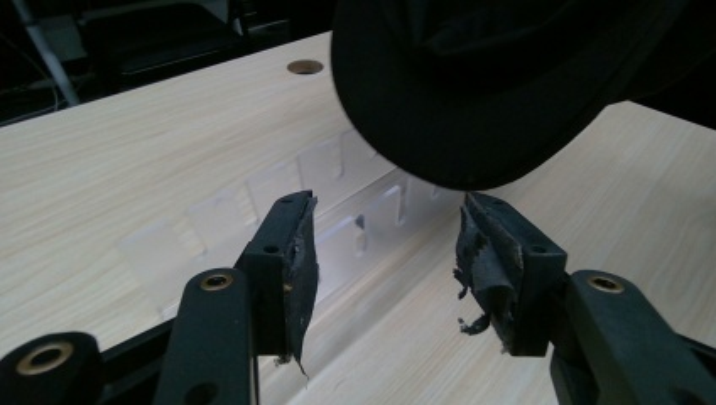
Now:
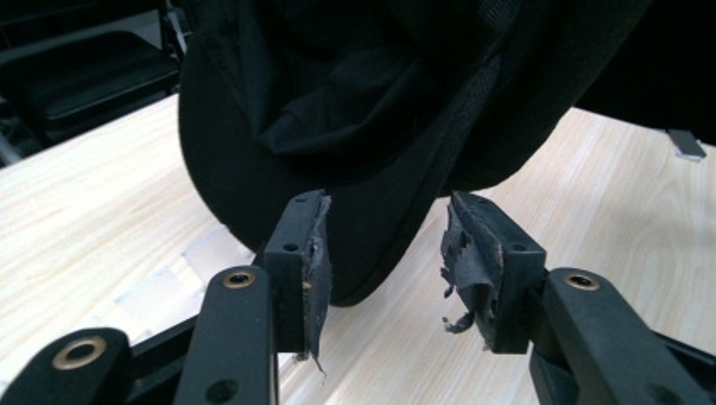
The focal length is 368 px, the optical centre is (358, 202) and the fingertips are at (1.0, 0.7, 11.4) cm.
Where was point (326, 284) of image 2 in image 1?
[483, 133]
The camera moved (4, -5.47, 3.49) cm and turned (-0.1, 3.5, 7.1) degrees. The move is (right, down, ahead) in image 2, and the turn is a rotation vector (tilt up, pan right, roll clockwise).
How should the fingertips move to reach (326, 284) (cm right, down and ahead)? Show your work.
Match in image 1: (483, 133)
Lens distortion: small
With the camera's turn undone = (483, 133) rotated by (0.1, -3.5, -7.1) degrees = (449, 120)
Shift in y = 120 - 284 = -164 px
Pixels from centre = 120 - 202 = -82 px
Depth = (focal length × move down - pixels from centre × move ahead) / shift = (368 × (-5.47) - (-82) × 3.49) / (-164) = (-2012.96 - (-286.18)) / (-164) = -1726.78 / (-164) = 10.5 cm
Right of the camera = (x - centre x) × depth / focal length = (326 - 358) × 10.5 / 368 = -0.9 cm
Down from the camera = (y - centre y) × depth / focal length = (284 - 202) × 10.5 / 368 = 2.3 cm
From the fingertips = (right, down, depth) - fingertips = (-0.9, 2.3, 10.5) - (1.0, 0.7, 11.4) = (-1.9, 1.6, -0.9) cm
Between the fingers? maybe
